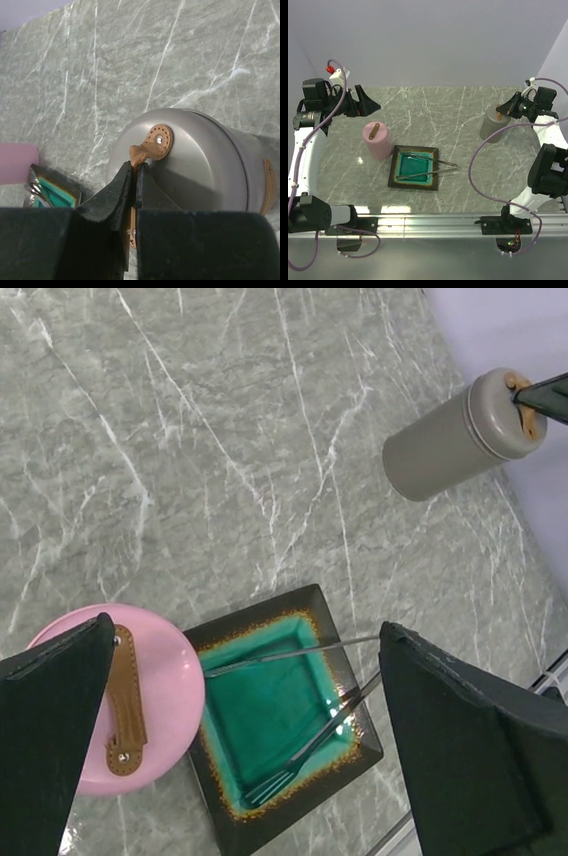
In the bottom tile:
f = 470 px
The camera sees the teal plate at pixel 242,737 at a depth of 44.7 centimeters.
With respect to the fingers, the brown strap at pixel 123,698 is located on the left.
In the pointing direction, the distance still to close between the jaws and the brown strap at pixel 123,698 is 2.6 centimeters.
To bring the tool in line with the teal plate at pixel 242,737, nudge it left.
